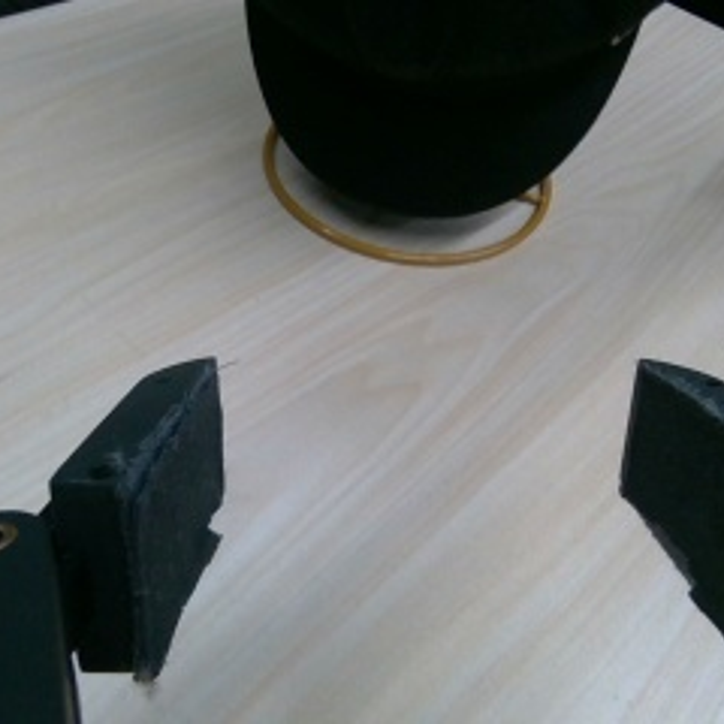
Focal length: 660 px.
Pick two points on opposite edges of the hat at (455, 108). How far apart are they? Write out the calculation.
Physical size ≈ 14.4 cm
Edge pixels: (269, 108), (598, 108)
Apparent size = 598 - 269 = 329 px
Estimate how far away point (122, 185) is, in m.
0.327
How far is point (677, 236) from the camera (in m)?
0.357
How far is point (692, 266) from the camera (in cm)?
34.1
